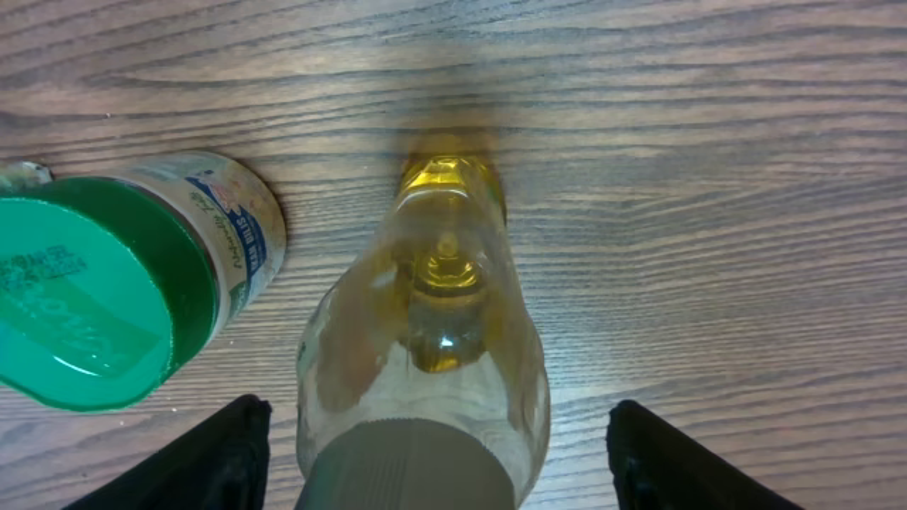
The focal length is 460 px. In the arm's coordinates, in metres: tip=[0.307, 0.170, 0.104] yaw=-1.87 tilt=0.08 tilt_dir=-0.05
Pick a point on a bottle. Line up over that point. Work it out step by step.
Bottle: pixel (427, 404)
Going straight down, the gripper lands at: (455, 244)
Offset right in the image ≈ -0.003 m
Offset up in the image ≈ 0.022 m, after correcting for the viewing angle (in raw pixels, the point is below the landing spot)
Image right, in the arm's axes = (cos(yaw), sin(yaw)) = (cos(-1.87), sin(-1.87)) = (-0.295, -0.956)
Image up, in the arm's axes = (-sin(yaw), cos(yaw)) = (0.956, -0.295)
Move = offset right × image right + offset up × image up = -0.003 × (-0.295, -0.956) + 0.022 × (0.956, -0.295) = (0.022, -0.004) m
Goal = tip + move = (0.307, 0.170) + (0.022, -0.004) = (0.329, 0.166) m
Length of the move = √(0.022² + (-0.004)²) = 0.022 m
Lined up before moving (within 0.02 m)? 0.022 ≥ 0.02, so no
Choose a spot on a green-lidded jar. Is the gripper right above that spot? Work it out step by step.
Green-lidded jar: pixel (143, 247)
Going straight down, the gripper lands at: (455, 244)
Offset right in the image ≈ -0.084 m
Offset up in the image ≈ 0.023 m
Image right, in the arm's axes = (cos(yaw), sin(yaw)) = (cos(-1.87), sin(-1.87)) = (-0.295, -0.956)
Image up, in the arm's axes = (-sin(yaw), cos(yaw)) = (0.956, -0.295)
Move = offset right × image right + offset up × image up = -0.084 × (-0.295, -0.956) + 0.023 × (0.956, -0.295) = (0.047, 0.074) m
Goal = tip + move = (0.307, 0.170) + (0.047, 0.074) = (0.354, 0.244) m
Length of the move = √(0.047² + 0.074²) = 0.088 m
Lined up (within 0.02 m)? 0.088 ≥ 0.02, so no
